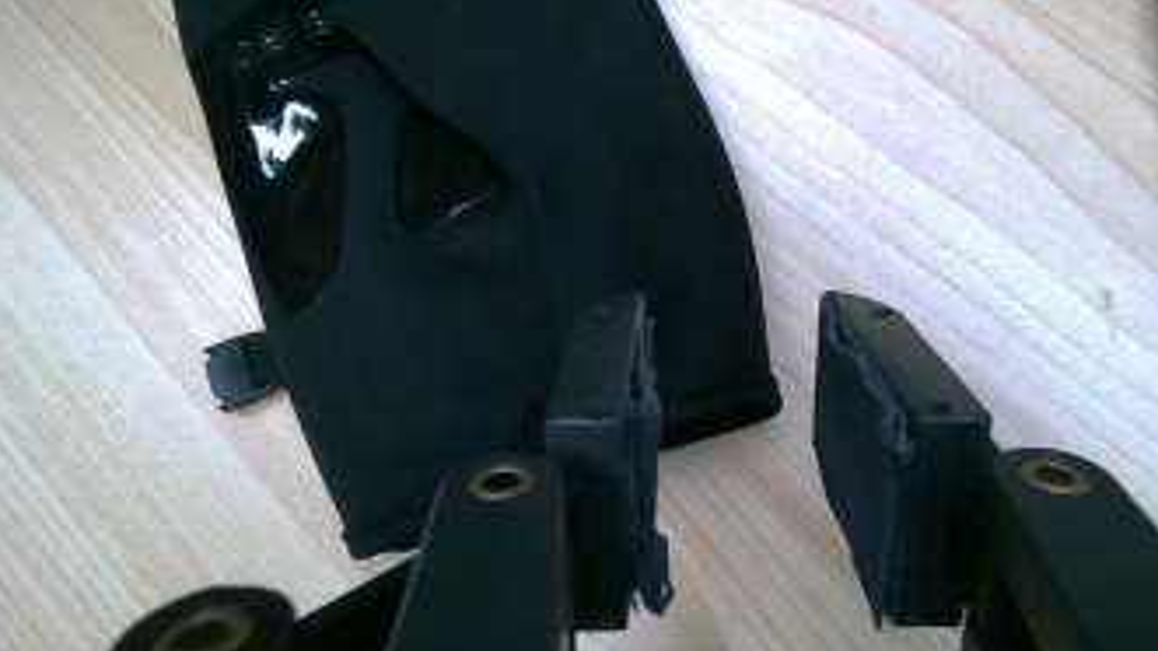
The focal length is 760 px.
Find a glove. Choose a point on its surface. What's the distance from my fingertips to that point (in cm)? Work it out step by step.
Where the fingertips would meet: pixel (730, 345), depth ≈ 11.2 cm
Glove: pixel (474, 162), depth ≈ 14.4 cm
Ahead = object depth - fingertip depth = 14.4 - 11.2 = 3.2 cm
Right of the fingertips ≈ -4.6 cm
Down from the fingertips ≈ -3.3 cm
Total distance = sqrt(ahead^2 + right^2 + down^2) = sqrt(3.2^2 + (-4.6)^2 + (-3.3)^2) = 6.5 cm
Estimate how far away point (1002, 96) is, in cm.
15.7
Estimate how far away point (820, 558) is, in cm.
13.9
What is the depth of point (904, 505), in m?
0.073
